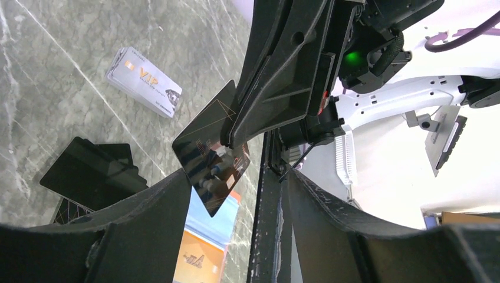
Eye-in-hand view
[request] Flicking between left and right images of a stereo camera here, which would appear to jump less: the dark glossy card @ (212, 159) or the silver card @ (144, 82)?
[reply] the silver card
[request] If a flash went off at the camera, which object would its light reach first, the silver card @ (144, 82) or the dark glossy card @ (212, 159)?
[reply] the dark glossy card
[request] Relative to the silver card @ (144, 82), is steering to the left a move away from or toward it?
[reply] toward
